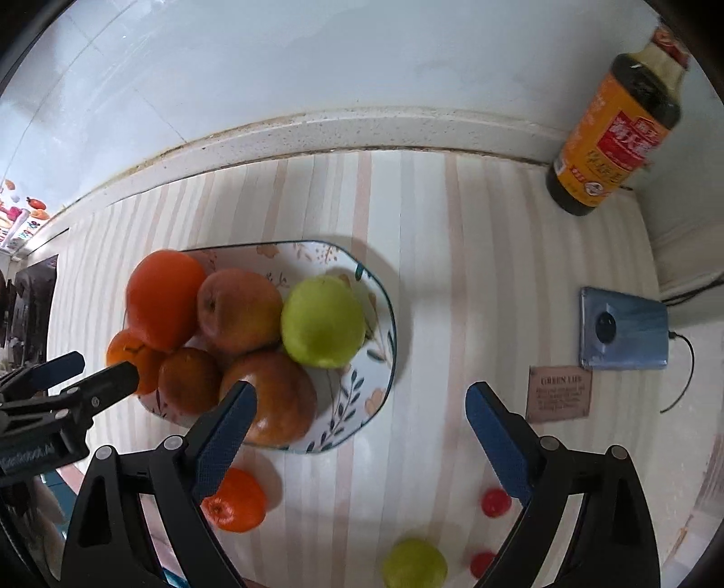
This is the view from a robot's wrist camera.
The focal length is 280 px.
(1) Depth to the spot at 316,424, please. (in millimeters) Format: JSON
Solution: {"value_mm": 192}
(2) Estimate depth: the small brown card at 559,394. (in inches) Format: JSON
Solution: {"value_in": 7.3}
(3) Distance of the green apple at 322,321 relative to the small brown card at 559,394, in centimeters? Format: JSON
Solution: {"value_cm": 20.3}
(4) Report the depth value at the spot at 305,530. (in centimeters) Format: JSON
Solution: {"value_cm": 19.0}
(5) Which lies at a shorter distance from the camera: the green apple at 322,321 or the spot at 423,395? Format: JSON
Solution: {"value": "green apple at 322,321"}
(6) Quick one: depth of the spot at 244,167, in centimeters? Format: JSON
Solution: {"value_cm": 26.1}
